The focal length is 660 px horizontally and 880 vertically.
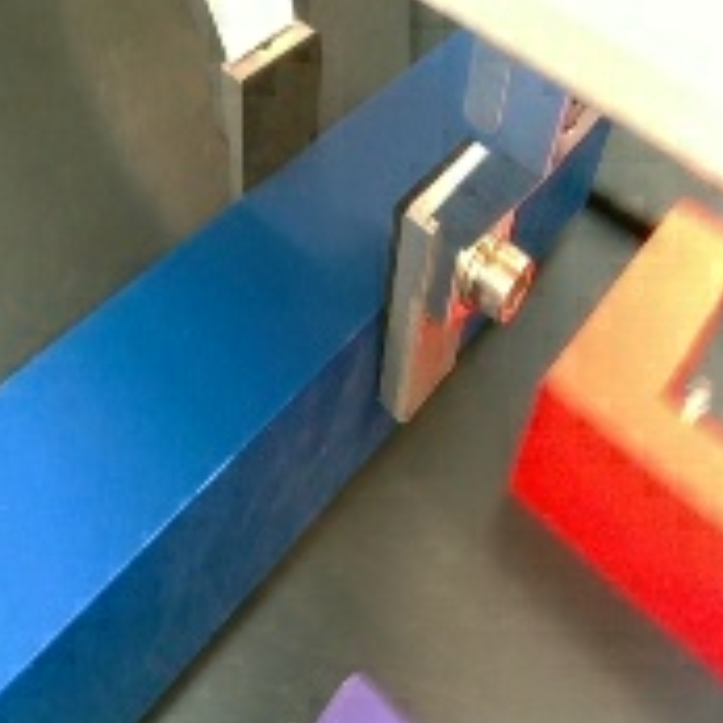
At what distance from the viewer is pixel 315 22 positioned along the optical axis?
0.714ft

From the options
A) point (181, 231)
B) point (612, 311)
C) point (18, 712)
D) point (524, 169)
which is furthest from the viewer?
point (181, 231)

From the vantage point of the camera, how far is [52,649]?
0.10 meters

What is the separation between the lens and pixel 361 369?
149 mm

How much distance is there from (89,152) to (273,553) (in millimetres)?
89

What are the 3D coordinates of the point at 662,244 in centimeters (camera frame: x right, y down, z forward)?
(7.4, -2.1, 17.3)

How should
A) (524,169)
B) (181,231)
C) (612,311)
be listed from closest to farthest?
1. (524,169)
2. (612,311)
3. (181,231)

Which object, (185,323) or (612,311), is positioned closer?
(185,323)

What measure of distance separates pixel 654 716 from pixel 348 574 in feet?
0.22

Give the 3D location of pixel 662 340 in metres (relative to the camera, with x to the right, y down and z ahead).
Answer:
(0.067, -0.003, 0.153)

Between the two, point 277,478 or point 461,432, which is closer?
point 277,478

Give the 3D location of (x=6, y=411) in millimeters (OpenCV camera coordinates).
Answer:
(-68, 7, 118)

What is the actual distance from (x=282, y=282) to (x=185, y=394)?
31 millimetres

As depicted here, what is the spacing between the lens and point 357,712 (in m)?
0.10

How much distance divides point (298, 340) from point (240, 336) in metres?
0.01

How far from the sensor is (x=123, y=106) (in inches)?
6.74

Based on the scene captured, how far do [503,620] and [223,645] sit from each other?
0.06 metres

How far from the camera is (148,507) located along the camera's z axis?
4.44 inches

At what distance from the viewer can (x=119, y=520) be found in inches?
4.36

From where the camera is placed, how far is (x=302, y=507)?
0.16 meters

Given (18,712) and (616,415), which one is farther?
(616,415)

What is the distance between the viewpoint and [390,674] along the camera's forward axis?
0.14 metres

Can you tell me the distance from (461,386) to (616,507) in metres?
0.05
